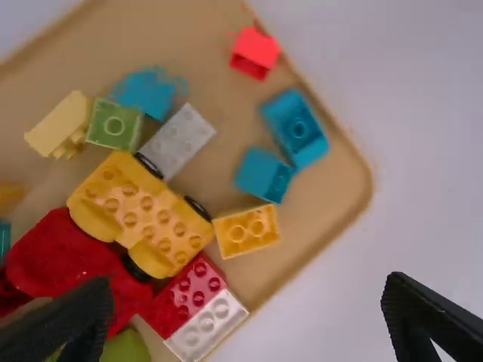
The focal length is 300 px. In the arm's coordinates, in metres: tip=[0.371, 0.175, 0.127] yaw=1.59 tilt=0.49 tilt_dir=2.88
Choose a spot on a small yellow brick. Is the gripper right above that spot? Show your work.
Small yellow brick: at (247, 231)
Spot straight below the gripper: (222, 231)
Error right in the picture ≈ 0.019 m
Error up in the picture ≈ -0.001 m
Picture right, in the arm's axes = (cos(yaw), sin(yaw)) = (cos(1.59), sin(1.59)) = (-0.019, 1.000)
Picture up, in the arm's axes = (-sin(yaw), cos(yaw)) = (-1.000, -0.019)
Move = error right · picture right + error up · picture up = 0.019 · (-0.019, 1.000) + (-0.001) · (-1.000, -0.019) = (0.001, 0.019) m
Target = tip + move = (0.371, 0.175) + (0.001, 0.019) = (0.372, 0.194) m
Length of the move = √(0.001² + 0.019²) = 0.019 m
Lined up (within 0.02 m)? 0.019 < 0.02, so yes
